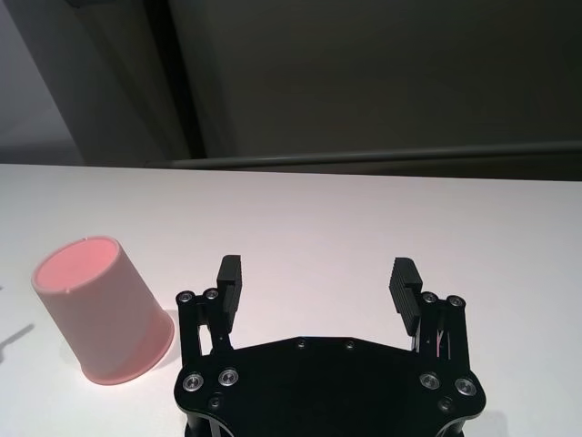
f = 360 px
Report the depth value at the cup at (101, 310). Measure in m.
0.209 metres
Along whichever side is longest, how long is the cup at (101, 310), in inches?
3.9 inches
